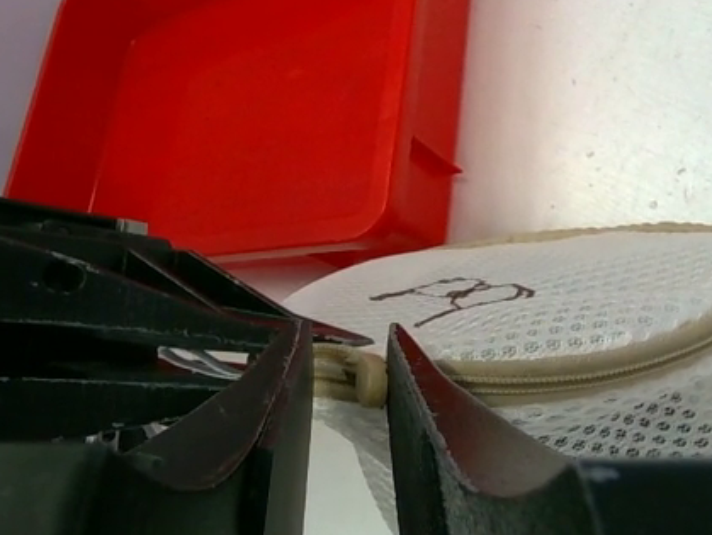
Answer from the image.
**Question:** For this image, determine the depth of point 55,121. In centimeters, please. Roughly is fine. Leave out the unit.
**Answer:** 61

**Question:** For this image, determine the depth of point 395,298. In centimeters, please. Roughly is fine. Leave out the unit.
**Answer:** 22

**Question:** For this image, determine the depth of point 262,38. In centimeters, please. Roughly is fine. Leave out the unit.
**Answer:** 53

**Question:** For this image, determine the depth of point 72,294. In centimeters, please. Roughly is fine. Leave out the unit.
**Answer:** 16

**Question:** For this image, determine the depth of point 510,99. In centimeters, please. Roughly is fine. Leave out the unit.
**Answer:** 36

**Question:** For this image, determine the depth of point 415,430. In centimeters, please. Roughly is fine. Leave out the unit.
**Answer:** 10

